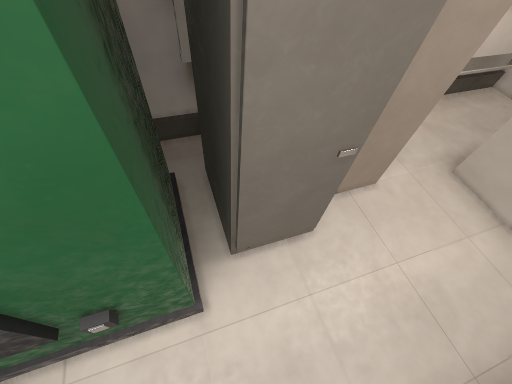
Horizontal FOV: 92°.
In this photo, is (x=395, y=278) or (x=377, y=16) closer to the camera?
(x=377, y=16)

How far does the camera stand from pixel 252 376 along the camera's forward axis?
1.139 metres

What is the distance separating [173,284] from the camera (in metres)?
0.898

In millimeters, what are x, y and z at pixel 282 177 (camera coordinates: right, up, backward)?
(101, 55, -950)

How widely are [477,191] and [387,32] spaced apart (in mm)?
1916

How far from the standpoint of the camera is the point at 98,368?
1.112 metres

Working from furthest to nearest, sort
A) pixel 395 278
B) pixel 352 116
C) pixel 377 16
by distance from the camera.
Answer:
pixel 395 278, pixel 352 116, pixel 377 16

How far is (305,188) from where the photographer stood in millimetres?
1078

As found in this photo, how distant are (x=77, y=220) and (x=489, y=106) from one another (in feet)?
12.272

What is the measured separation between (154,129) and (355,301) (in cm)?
140.7

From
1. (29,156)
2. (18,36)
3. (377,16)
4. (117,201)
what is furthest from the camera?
(377,16)

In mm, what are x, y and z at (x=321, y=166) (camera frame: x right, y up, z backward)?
(259, 101, -980)

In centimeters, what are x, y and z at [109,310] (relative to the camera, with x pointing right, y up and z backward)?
(-50.5, -40.8, -85.5)

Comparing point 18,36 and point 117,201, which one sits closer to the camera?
point 18,36

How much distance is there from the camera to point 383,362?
1.212 metres

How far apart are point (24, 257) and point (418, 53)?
4.660ft

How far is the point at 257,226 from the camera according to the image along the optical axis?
121.9 cm

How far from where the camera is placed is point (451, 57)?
1.092 m

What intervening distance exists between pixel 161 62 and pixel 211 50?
1.055m

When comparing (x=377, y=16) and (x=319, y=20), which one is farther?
(x=377, y=16)

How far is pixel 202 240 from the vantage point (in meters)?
1.510

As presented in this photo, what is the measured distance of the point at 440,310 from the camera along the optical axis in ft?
4.524

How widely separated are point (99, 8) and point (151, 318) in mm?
1168
